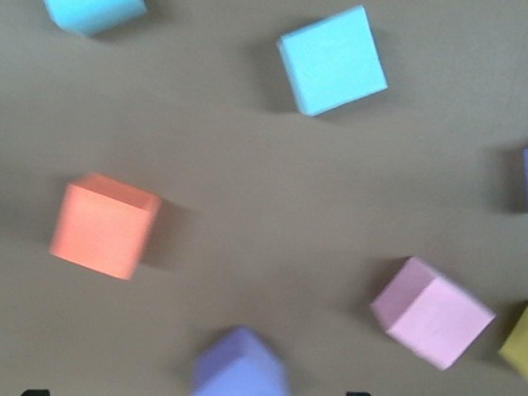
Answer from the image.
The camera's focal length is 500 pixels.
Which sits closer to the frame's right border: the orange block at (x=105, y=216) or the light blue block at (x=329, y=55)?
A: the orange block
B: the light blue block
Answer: B: the light blue block
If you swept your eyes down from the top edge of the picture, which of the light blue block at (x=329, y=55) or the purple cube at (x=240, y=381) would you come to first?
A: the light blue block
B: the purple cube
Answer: A: the light blue block
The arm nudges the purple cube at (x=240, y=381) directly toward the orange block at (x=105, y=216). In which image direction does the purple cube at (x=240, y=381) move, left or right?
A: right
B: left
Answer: B: left
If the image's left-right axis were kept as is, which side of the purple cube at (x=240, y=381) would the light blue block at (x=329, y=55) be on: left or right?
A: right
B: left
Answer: A: right
